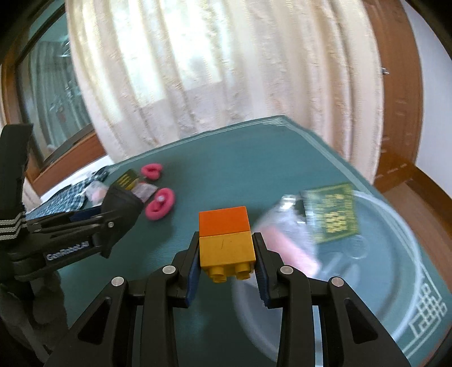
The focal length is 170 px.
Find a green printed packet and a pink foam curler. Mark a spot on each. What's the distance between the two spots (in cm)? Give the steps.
Green printed packet: pixel (328, 205), depth ≈ 17.8 cm
Pink foam curler: pixel (163, 200), depth ≈ 31.5 cm
Gap in the image plane ≈ 23.8 cm
Depth gap = 31.5 − 17.8 = 13.7 cm
Distance = √(gap in the image plane² + depth gap²) = √(23.8² + 13.7²) = 27.5 cm
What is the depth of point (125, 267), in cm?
23.3
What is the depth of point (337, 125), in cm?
56.0
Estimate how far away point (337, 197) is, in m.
0.177
